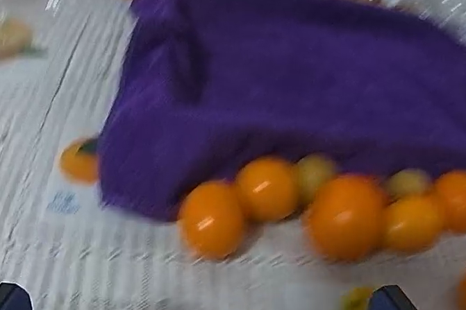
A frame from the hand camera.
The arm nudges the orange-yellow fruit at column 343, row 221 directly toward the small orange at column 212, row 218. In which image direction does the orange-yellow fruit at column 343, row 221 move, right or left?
Left.
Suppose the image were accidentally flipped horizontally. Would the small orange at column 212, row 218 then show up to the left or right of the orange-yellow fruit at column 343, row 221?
Right.
